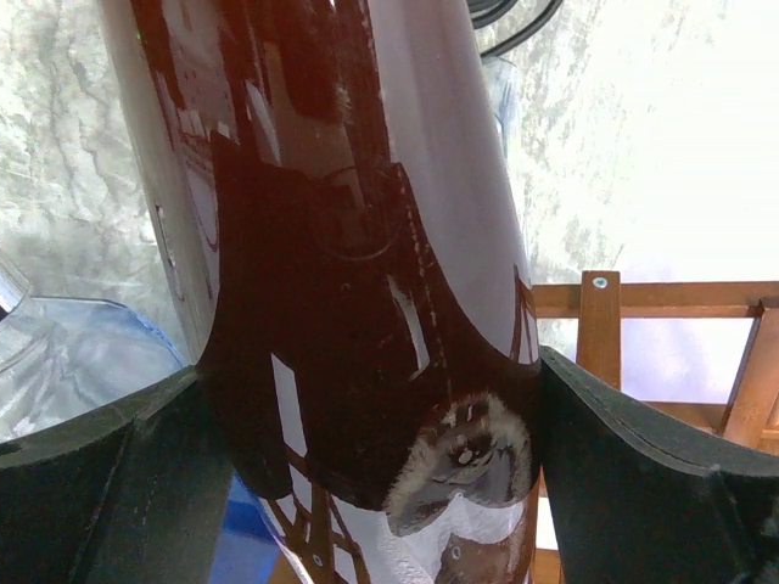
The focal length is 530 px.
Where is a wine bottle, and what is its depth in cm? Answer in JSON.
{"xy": [312, 130], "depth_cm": 7.3}
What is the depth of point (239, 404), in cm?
9.7
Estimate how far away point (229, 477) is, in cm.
12.2
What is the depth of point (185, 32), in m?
0.071
